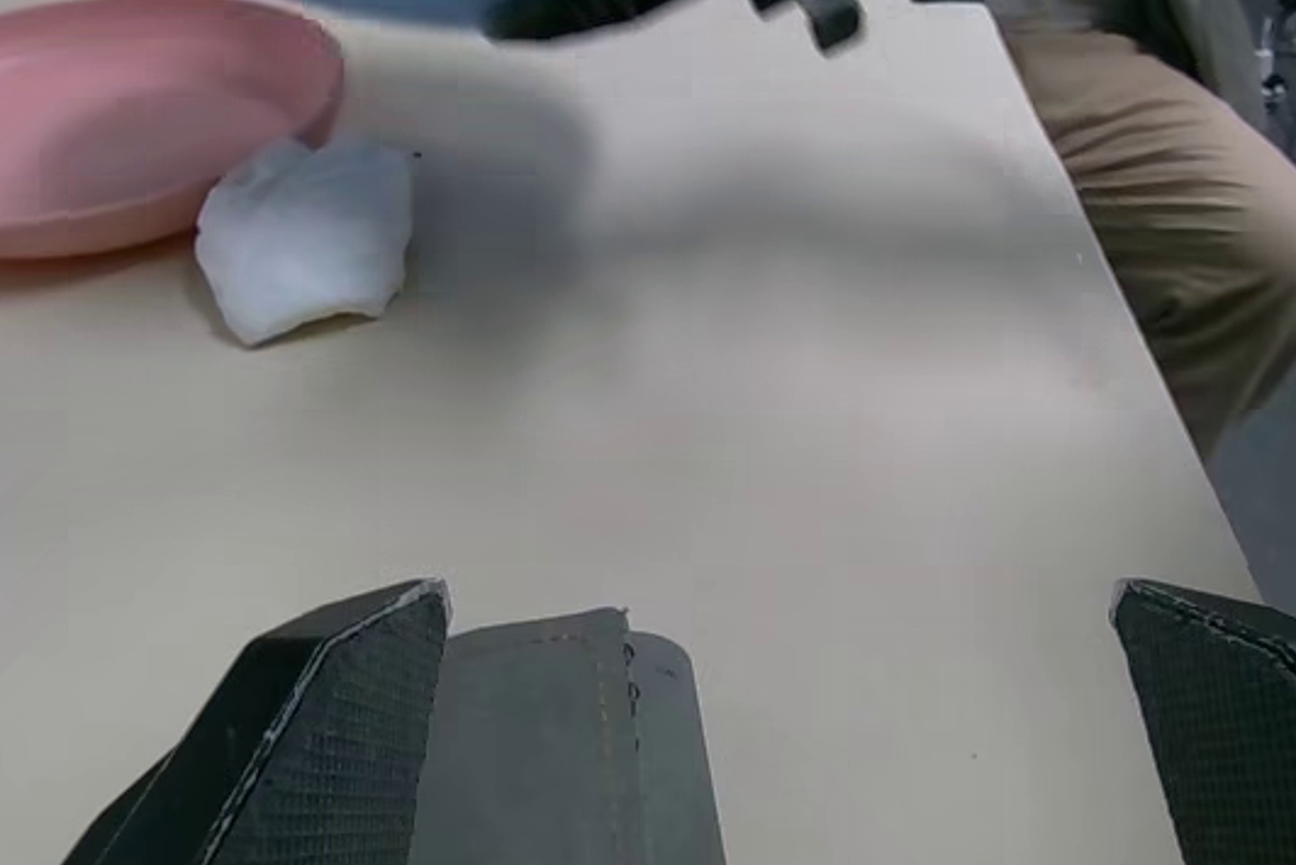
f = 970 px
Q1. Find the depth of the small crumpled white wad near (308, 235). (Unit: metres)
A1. About 0.307 metres.

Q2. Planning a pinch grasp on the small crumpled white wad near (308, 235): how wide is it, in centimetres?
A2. About 6.8 centimetres.

